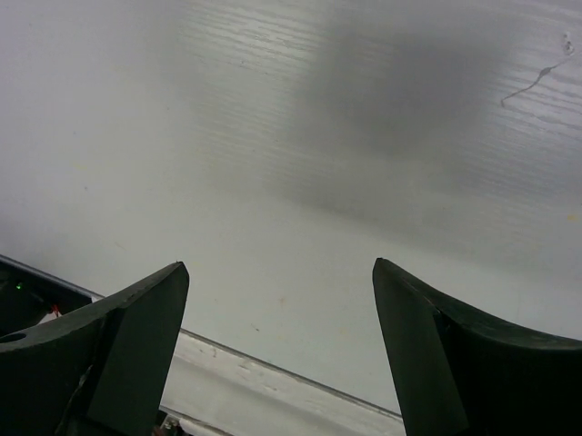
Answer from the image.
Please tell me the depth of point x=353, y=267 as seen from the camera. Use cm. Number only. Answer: 22.6
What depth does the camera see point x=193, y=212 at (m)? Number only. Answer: 0.242
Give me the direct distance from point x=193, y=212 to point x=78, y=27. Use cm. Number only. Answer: 11.8
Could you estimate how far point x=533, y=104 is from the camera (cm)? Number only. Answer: 12.8
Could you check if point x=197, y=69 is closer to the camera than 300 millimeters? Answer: Yes.
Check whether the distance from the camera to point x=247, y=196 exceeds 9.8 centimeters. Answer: Yes.
